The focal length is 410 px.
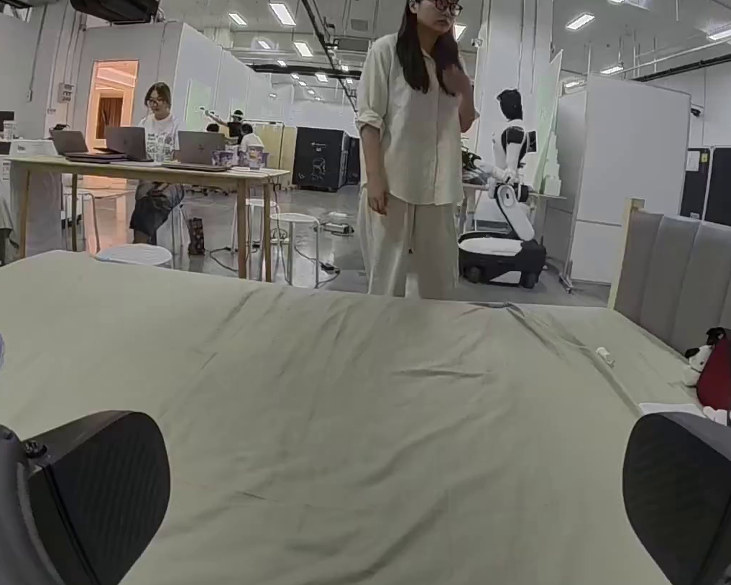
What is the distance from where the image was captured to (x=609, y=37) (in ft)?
18.038

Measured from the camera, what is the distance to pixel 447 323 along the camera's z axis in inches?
42.06

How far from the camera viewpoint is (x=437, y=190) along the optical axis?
144.5 centimetres

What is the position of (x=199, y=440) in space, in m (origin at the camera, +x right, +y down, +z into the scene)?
(-0.238, 0.219, 0.546)

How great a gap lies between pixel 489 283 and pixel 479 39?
4497 mm

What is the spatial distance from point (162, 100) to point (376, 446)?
292.4 cm

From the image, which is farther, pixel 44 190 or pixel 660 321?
pixel 44 190

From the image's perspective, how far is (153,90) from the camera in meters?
2.461

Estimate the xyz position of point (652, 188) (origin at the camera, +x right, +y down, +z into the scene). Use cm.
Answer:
(234.3, -75.9, 271.5)

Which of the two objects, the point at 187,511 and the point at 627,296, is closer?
the point at 187,511

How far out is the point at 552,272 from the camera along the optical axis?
11.417 feet

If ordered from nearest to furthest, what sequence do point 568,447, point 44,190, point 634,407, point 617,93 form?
point 568,447 → point 634,407 → point 44,190 → point 617,93

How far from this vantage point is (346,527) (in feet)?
1.425

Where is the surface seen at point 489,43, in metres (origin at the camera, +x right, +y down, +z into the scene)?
(1.808, -3.624, 5.044)

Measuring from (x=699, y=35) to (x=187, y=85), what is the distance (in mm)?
9755

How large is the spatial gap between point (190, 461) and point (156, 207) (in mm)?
2532

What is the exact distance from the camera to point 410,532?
433 millimetres

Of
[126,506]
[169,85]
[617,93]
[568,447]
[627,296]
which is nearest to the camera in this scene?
[126,506]

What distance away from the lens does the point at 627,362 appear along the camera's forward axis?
32.81 inches

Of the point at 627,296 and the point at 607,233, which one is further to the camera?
the point at 607,233

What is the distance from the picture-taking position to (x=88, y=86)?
18.960 ft

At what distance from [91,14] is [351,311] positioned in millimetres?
7715

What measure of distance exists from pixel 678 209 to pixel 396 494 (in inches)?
138.16
